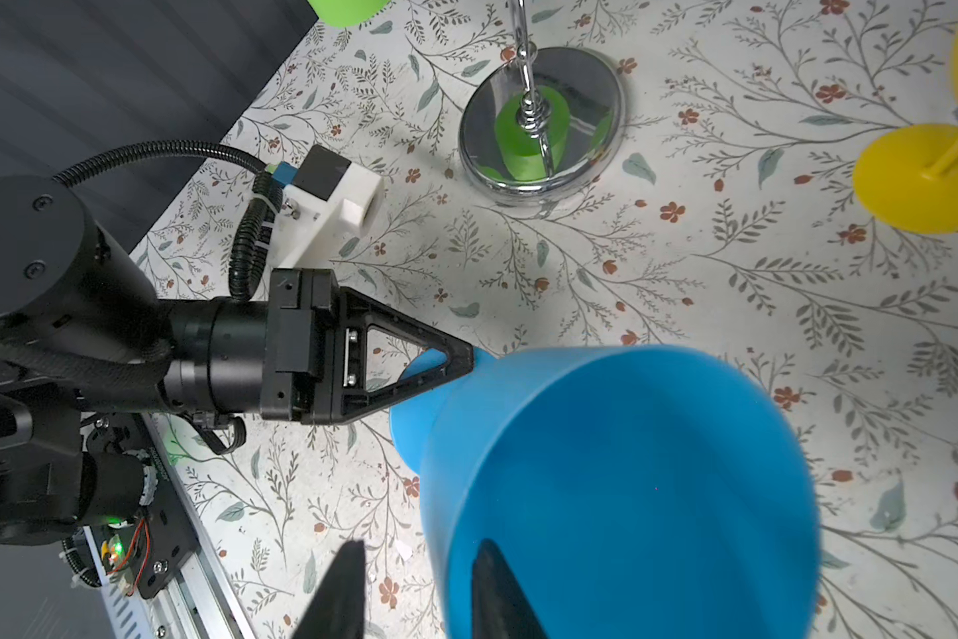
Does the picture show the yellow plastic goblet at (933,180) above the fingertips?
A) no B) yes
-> B
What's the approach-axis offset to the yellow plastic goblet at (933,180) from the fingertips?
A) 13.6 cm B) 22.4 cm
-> B
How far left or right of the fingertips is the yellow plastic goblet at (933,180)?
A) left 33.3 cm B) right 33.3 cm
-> B
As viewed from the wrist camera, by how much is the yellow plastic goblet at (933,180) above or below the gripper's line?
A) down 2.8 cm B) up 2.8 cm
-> B
